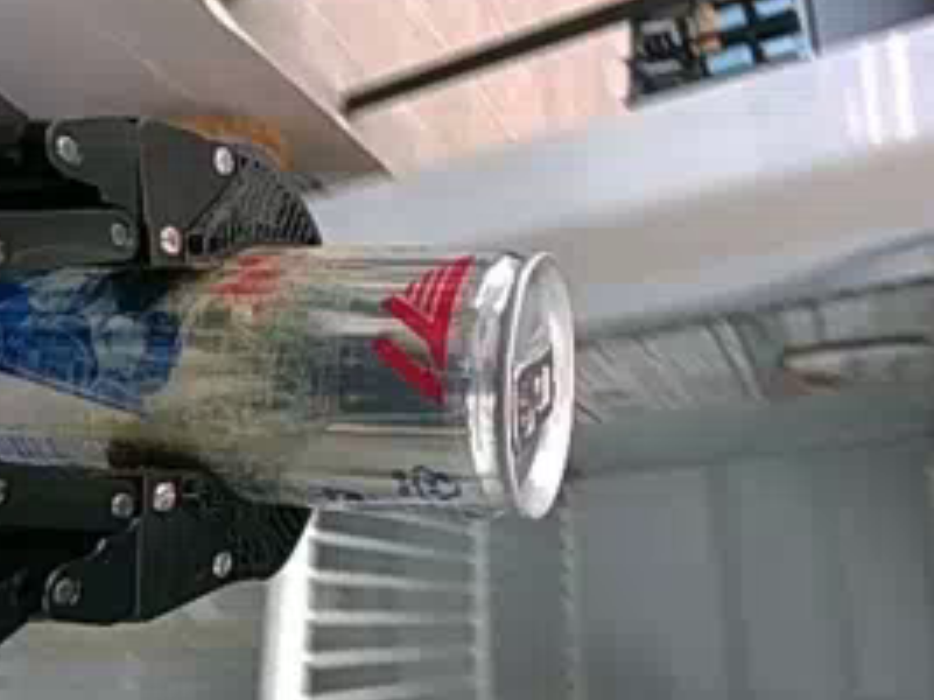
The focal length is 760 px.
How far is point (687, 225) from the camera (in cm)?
25.3
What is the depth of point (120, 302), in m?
0.138
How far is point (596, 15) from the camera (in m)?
1.245
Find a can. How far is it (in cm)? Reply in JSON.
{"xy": [351, 376], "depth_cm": 12.8}
